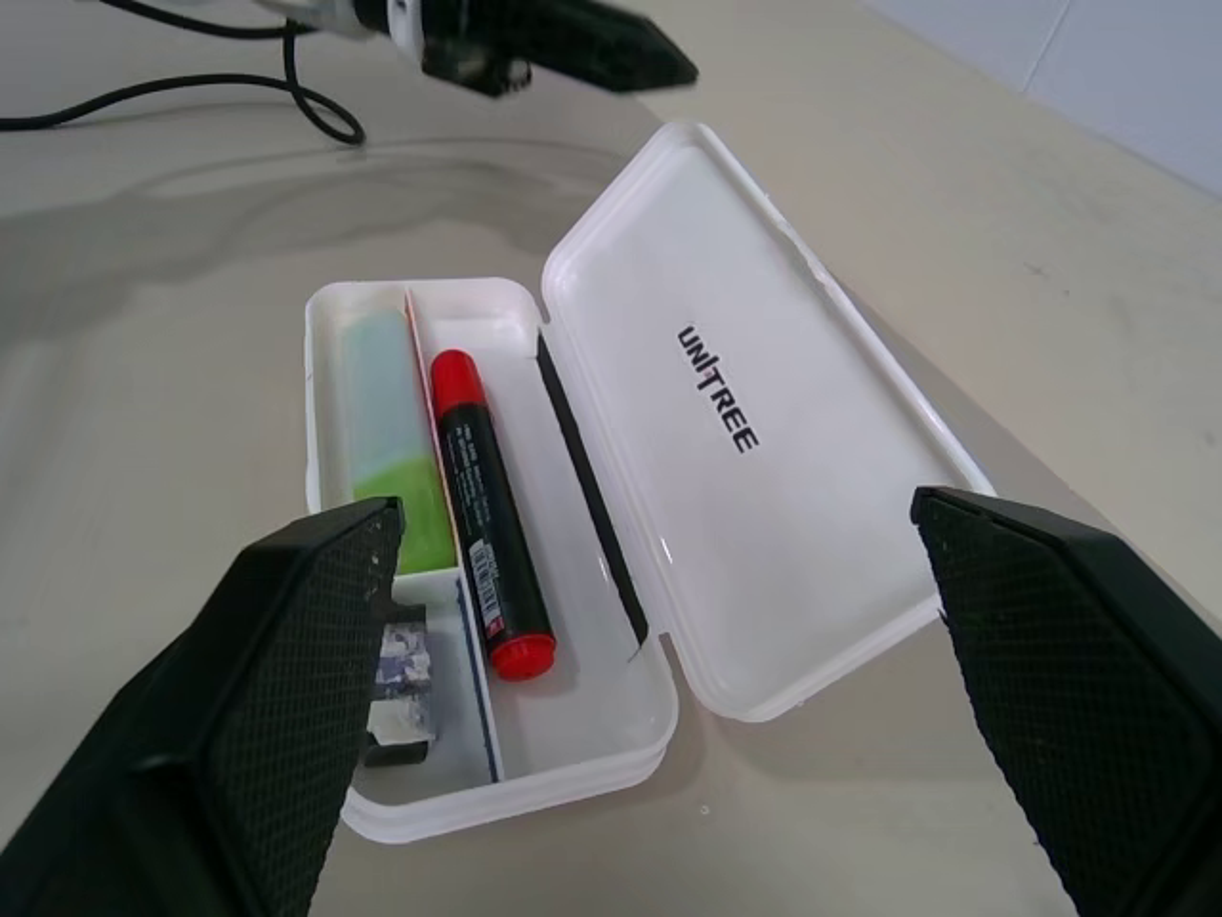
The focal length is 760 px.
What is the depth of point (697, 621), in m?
0.210
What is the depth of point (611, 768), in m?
0.191
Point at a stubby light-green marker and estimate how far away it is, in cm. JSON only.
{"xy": [386, 449], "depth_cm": 24.7}
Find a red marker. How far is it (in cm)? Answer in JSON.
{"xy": [489, 518], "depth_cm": 23.4}
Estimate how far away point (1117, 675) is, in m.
0.064
